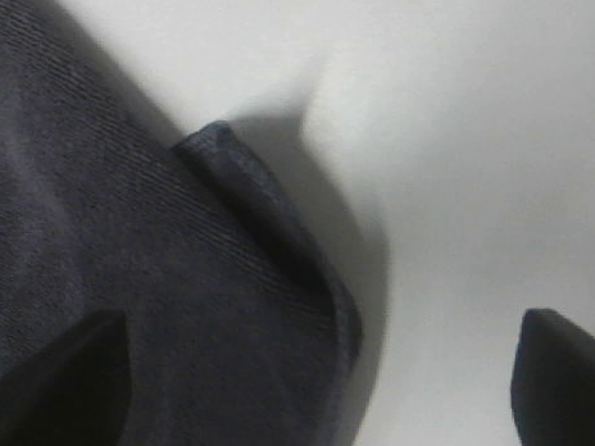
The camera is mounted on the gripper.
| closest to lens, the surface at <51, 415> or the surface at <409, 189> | The surface at <51, 415> |
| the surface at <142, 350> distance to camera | 19.9cm |
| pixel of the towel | <66, 239> |
